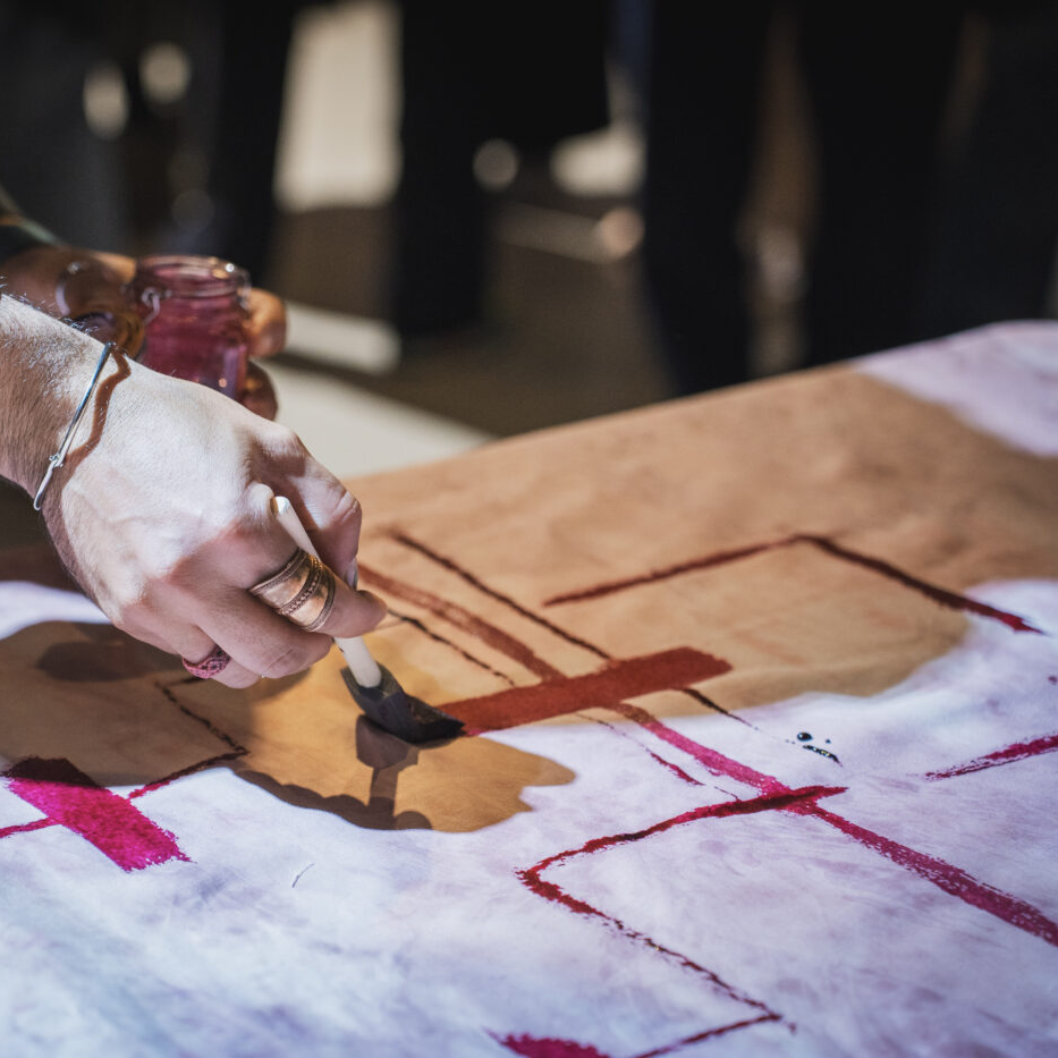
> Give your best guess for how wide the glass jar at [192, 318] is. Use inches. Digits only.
2.4
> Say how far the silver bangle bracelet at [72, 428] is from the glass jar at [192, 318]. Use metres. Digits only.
0.139
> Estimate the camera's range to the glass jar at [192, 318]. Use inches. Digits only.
34.2
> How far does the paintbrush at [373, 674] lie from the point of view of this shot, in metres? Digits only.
0.797
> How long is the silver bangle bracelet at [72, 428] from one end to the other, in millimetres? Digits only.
73
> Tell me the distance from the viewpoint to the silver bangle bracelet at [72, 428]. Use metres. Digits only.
0.750
